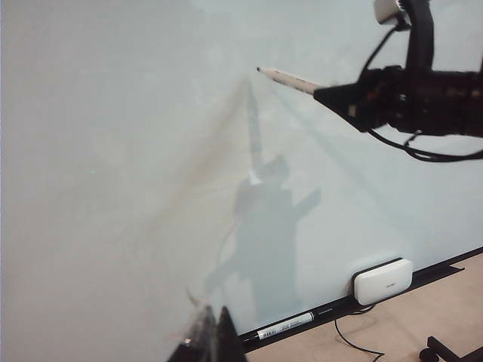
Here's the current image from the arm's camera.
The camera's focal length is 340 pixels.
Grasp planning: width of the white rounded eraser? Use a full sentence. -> The span of the white rounded eraser from edge to edge is 6.3 cm.
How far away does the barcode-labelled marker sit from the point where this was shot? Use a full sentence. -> The range from the camera to the barcode-labelled marker is 60.4 cm.
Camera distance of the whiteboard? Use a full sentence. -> The range from the camera to the whiteboard is 43.4 cm.
